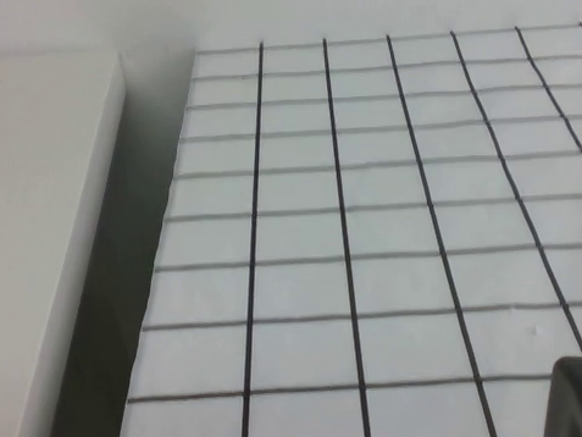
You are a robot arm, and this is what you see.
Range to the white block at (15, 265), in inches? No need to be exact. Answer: 16 in
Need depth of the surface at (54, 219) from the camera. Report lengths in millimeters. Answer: 427 mm
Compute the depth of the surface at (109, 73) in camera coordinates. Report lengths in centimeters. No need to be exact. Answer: 56 cm
